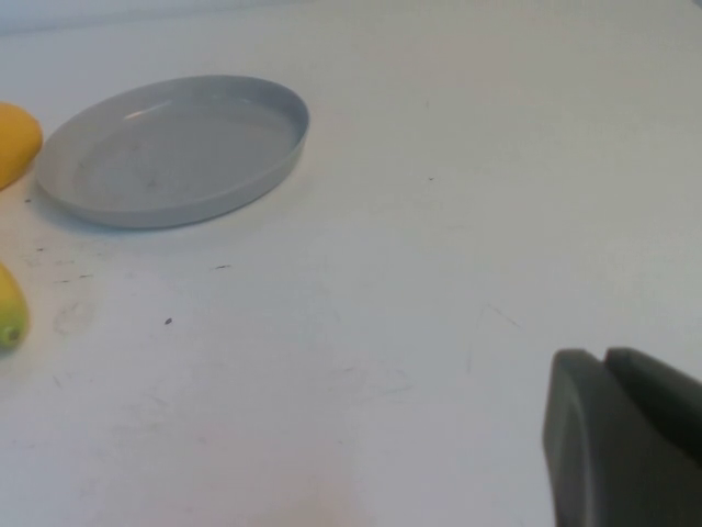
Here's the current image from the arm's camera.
- Point 328,47 is how far from the camera, in centimetres? A rough figure will do.
- 58 centimetres
- Quick one: point 196,107 or point 47,506, which is farther out from the camera?
- point 196,107
- Range to point 312,314, in centimetres? A rough figure will do.
- 33 centimetres
- Give the 3D distance separating point 279,340 and point 69,20. Use centimetres. A rough figure will do.
- 51 centimetres
